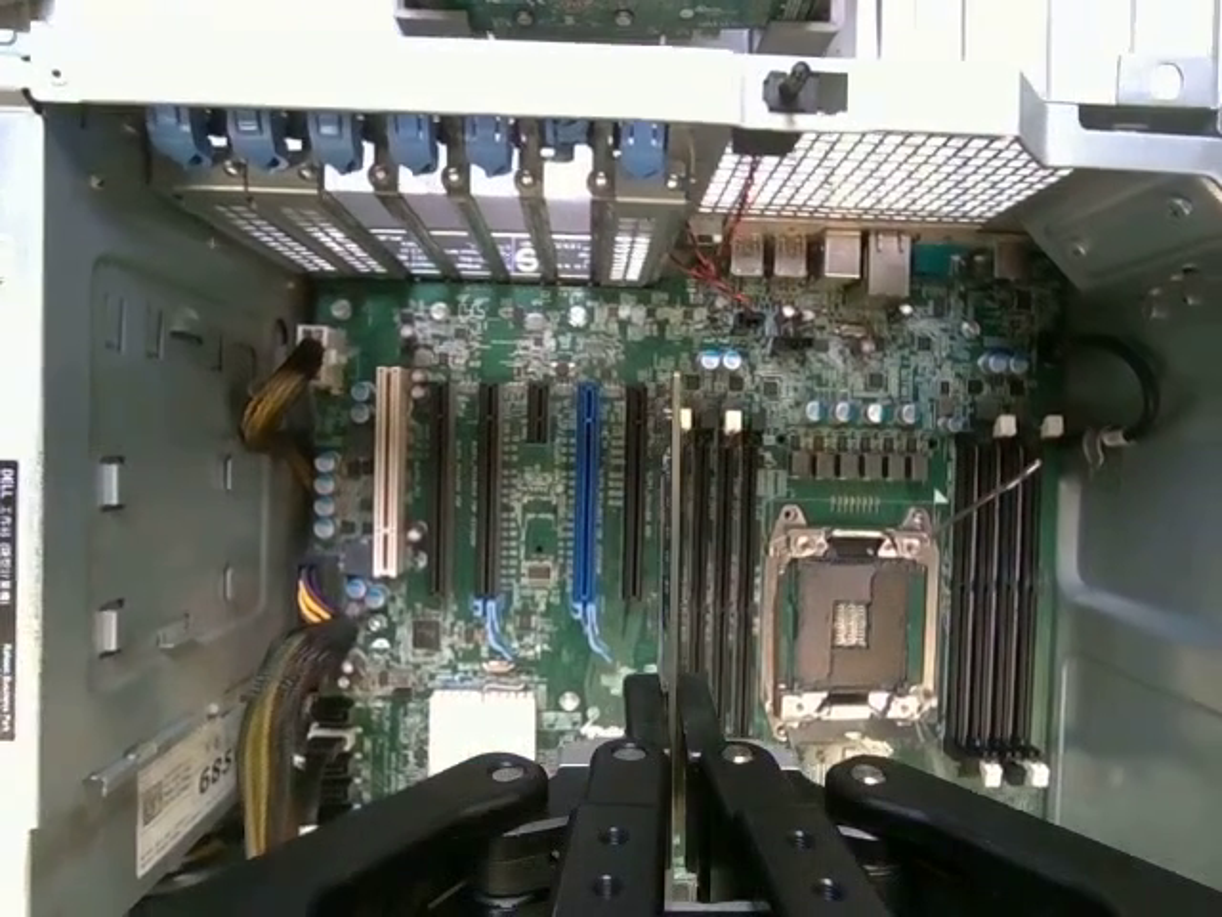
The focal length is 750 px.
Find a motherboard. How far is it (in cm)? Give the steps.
Pixel: (583, 488)
Endpoints: (311, 536), (954, 510)
Size in pixels = √((954 − 311)² + (536 − 510)²) = 644 px
True size ≈ 27.3 cm
Distance from the camera = focal length × true size / size in pixels = 750 × 27.3 / 644 = 31.8 cm
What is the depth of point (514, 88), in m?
0.17
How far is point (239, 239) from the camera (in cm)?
25.5
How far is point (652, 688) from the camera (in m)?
0.14
